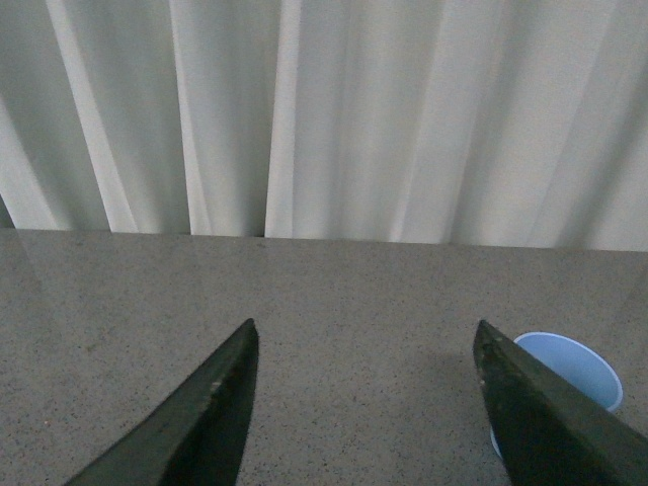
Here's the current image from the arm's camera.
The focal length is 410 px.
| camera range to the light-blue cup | 32.4 cm |
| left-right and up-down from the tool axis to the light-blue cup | right 19.1 cm and down 17.1 cm |
